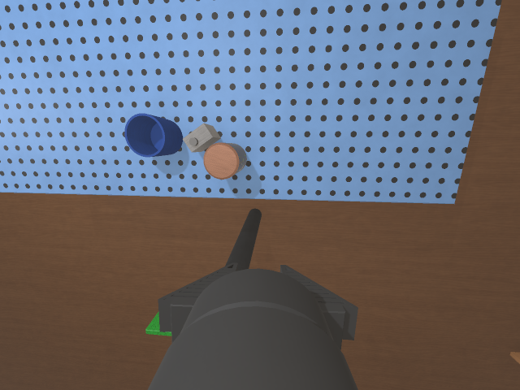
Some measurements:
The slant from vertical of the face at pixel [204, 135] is 89°.
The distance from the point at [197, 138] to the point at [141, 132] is 149 mm.
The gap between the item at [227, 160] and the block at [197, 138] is 19 mm.
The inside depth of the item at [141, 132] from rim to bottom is 83 mm.
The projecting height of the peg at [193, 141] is 8 mm.
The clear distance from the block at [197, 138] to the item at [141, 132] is 28 mm.
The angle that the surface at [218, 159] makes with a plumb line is 90°.
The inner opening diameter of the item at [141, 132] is 81 mm.
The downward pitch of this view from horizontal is 76°.
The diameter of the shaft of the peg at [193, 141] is 17 mm.
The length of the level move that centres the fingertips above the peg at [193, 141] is 200 mm.
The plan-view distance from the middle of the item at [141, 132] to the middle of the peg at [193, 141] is 101 mm.
